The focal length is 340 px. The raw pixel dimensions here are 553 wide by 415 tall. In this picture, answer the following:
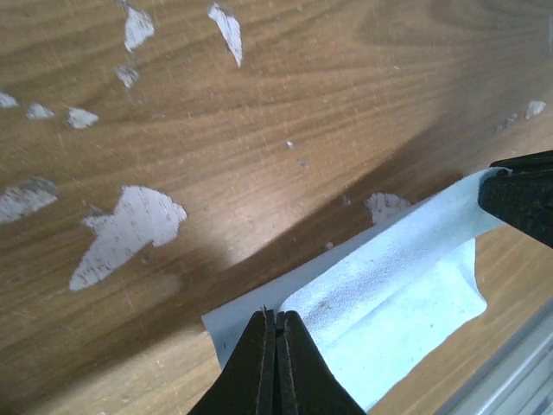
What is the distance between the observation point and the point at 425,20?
4.94 inches

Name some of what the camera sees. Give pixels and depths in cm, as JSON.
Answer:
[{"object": "cloth", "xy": [389, 285], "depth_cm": 12.4}]

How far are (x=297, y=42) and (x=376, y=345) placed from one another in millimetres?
123

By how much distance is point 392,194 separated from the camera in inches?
5.35

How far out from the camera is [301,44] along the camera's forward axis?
103 millimetres

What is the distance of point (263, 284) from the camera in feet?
0.376

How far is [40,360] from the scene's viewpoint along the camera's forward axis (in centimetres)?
8.6

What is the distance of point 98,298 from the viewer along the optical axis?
0.090 metres

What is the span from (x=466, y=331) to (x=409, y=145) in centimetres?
12.0

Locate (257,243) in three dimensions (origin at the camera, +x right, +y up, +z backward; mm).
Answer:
(-6, -10, -110)

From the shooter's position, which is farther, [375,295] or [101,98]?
[375,295]

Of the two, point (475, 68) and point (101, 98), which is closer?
point (101, 98)

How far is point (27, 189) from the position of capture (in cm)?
7.7

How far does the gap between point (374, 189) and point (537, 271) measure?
0.539 ft

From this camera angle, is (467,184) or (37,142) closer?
(37,142)

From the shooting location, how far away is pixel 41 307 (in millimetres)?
83

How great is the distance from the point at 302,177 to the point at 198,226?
3.8cm

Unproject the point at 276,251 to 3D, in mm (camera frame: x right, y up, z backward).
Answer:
(1, -13, -114)
